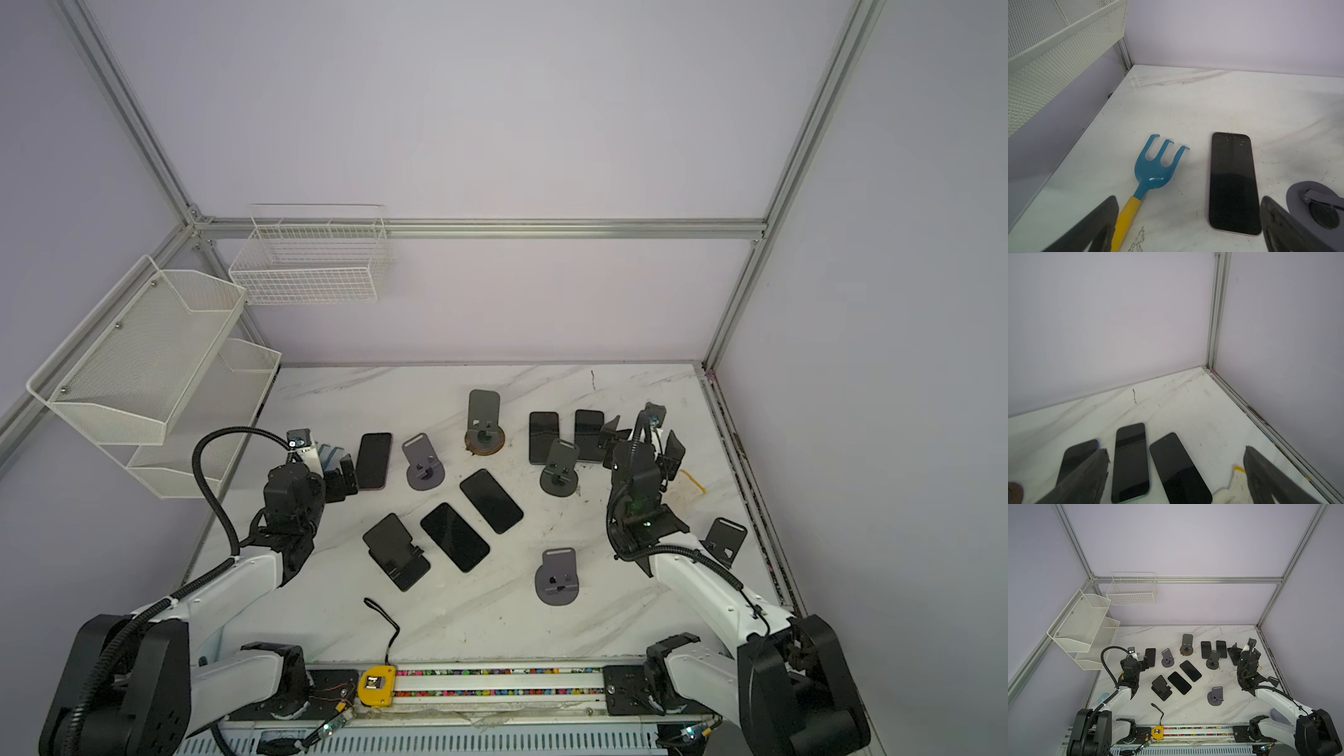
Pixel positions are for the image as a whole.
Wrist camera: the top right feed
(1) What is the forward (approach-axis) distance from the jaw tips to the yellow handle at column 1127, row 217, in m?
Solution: Around 0.05 meters
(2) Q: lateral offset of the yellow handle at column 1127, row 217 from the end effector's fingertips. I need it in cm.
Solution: 8 centimeters to the left
